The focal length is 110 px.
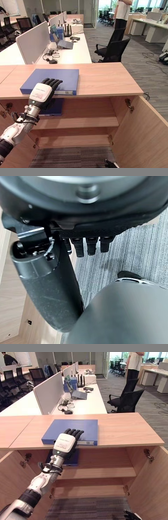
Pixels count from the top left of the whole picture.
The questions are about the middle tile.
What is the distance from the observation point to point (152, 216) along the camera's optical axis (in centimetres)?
6.5

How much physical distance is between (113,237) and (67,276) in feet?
0.213

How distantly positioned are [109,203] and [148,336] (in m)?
0.093

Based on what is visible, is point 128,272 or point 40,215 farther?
point 128,272

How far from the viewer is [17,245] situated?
69 mm

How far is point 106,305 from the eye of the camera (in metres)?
0.110

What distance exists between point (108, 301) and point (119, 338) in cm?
4.1

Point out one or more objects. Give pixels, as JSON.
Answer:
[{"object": "grey carpet", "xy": [148, 253]}]

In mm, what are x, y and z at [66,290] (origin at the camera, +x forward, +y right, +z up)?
(76, -13, -22)

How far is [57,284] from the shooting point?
0.071 metres

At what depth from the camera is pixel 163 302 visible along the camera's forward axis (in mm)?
117

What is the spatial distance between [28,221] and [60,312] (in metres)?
0.068

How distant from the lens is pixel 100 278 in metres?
0.644

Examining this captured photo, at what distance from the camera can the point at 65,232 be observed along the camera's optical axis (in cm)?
7.3

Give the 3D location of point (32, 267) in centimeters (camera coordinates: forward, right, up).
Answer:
(6.1, -3.1, -0.4)

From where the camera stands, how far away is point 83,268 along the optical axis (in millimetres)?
704

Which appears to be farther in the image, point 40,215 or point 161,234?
point 161,234
